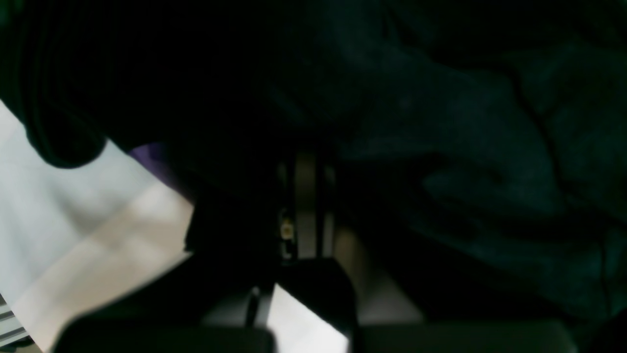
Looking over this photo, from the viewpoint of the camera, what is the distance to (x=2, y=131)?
0.492 feet

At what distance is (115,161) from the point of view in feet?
0.471

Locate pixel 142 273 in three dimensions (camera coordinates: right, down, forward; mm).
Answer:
(-94, 53, 146)

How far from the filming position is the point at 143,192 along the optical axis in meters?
0.143

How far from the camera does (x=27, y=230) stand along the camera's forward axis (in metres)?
0.153

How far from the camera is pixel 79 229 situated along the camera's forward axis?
0.149 meters

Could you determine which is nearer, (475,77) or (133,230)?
(475,77)

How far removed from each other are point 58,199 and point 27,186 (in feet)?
0.071

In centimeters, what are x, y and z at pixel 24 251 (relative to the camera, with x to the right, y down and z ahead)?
(-16.9, 4.3, 15.4)

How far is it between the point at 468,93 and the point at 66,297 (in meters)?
0.229

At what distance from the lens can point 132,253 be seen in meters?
0.146

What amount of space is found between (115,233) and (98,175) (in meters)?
0.033

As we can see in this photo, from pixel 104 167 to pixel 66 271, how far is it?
0.065 metres

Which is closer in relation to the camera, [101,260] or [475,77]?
[475,77]

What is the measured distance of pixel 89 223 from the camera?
14.8cm

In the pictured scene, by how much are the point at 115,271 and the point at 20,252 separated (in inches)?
2.48

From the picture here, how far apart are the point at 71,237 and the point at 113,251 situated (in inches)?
1.08

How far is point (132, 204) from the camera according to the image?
144 mm

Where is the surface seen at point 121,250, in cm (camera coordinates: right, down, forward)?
(-10.5, 4.0, 14.6)

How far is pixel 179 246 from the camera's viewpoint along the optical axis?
0.469ft
